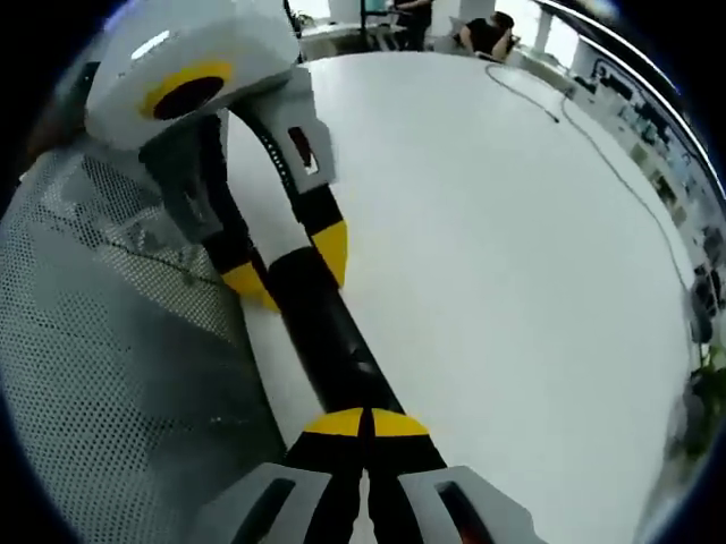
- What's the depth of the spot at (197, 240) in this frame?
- 10 cm
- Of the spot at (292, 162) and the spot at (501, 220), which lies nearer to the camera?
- the spot at (292, 162)
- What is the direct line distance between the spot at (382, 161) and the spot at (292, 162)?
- 14 cm
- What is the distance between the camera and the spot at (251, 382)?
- 14 cm
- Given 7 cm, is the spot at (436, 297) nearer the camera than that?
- no
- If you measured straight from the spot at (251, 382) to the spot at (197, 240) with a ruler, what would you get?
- 10 cm
